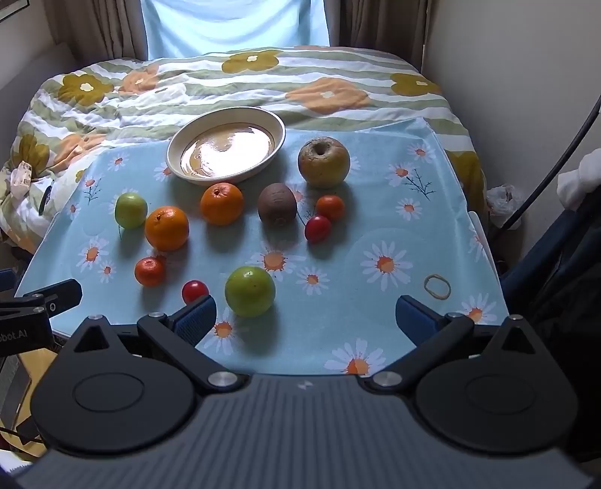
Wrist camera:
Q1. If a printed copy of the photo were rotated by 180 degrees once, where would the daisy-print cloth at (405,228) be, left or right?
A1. left

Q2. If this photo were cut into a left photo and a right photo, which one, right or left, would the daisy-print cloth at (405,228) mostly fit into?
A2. right

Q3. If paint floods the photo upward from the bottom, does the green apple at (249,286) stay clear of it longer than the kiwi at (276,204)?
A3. no

